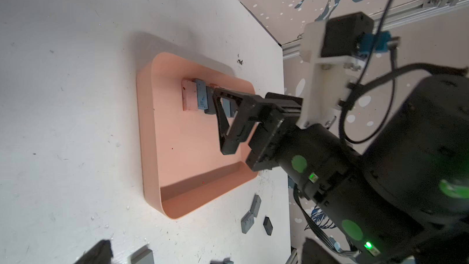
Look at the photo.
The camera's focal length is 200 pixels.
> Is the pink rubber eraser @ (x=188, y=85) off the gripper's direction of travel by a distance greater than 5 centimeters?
No
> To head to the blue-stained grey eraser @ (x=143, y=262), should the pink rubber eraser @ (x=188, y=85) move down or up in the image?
Down
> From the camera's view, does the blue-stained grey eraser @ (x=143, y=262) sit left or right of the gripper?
Left
